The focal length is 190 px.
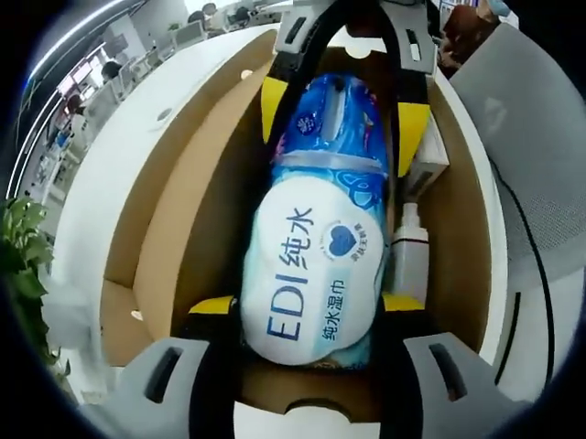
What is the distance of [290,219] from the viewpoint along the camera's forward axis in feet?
0.350

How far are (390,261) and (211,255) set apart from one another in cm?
12.5

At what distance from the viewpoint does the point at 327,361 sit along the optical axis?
8.5cm

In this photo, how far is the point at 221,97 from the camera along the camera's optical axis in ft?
0.789

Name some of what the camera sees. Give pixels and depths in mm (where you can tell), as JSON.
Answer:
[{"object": "small white carton", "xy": [428, 159], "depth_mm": 115}, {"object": "open shoe box", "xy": [189, 209], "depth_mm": 95}, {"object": "white bottle", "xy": [410, 260], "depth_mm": 123}, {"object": "white tabletop", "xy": [110, 146]}]

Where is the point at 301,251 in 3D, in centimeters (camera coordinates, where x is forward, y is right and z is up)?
(9.9, 0.0, -2.0)

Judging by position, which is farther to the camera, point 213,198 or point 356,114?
point 356,114

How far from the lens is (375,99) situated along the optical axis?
195 millimetres

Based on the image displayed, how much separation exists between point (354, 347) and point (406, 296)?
40mm

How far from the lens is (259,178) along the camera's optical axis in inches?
5.64

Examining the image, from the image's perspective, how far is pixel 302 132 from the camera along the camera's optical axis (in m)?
0.145

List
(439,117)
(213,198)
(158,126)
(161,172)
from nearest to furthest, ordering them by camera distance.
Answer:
(213,198) < (439,117) < (161,172) < (158,126)

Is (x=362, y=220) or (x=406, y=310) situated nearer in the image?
(x=406, y=310)

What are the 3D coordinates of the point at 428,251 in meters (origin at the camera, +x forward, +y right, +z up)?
(0.124, 0.098, -0.029)

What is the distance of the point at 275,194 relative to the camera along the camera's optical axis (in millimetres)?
114

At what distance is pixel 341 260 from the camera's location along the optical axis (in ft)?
0.311

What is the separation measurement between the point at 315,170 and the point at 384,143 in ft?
0.262

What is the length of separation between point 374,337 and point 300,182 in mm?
98
